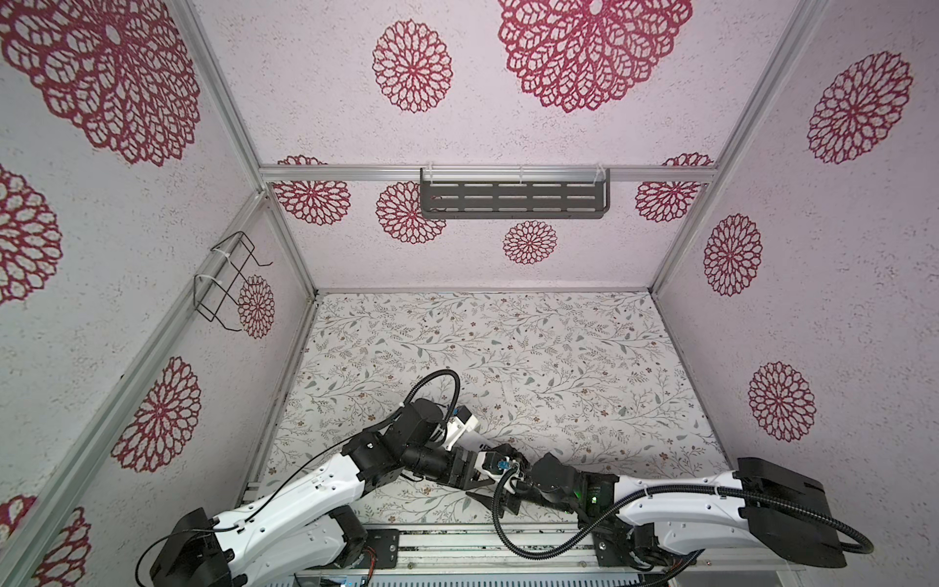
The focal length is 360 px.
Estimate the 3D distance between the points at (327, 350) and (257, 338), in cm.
18.7
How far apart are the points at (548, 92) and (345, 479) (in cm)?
87.8
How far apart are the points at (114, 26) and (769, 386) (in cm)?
140.2
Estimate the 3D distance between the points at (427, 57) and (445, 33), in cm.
5.7
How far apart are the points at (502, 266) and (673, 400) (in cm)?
64.1
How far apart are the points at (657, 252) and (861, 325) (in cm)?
59.7
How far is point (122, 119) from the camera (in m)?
0.589
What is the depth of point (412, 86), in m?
0.807
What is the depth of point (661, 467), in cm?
86.2
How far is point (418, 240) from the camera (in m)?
1.131
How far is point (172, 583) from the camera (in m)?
0.420
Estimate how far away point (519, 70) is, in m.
0.786
